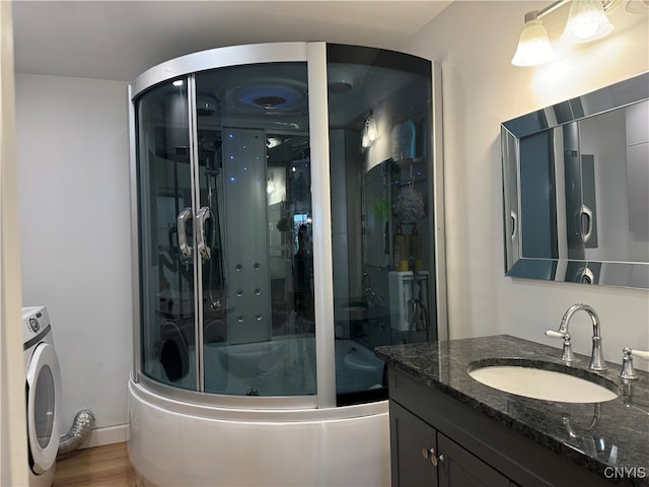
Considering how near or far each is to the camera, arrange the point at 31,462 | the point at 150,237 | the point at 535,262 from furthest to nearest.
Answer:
the point at 150,237
the point at 31,462
the point at 535,262

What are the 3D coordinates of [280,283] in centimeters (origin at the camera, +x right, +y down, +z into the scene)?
(-21, 19, 212)

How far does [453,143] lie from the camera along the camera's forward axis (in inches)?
82.4

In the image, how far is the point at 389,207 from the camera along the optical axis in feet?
6.89

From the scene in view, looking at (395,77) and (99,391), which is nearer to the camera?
(395,77)

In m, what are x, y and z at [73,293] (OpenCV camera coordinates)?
(-1.56, 0.31, 2.78)

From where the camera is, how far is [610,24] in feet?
4.12

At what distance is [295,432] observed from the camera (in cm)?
189

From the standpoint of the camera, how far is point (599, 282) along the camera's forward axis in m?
1.37

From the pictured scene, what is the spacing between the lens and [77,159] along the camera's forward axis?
2.77 meters

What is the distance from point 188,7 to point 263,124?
0.60 m

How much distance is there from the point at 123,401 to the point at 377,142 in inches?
90.6

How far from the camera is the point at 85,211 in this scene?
9.15 feet

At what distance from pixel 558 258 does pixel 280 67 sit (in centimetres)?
137

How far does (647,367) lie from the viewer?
1.26 m

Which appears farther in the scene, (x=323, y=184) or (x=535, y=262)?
(x=323, y=184)

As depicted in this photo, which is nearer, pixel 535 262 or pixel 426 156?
pixel 535 262

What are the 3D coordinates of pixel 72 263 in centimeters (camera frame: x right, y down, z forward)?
(-156, 12, 277)

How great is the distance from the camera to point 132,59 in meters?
2.52

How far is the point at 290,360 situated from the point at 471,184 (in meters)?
1.16

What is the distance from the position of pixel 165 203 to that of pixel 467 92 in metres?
1.54

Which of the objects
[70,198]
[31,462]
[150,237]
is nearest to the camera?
[31,462]

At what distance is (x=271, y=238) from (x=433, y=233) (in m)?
0.77
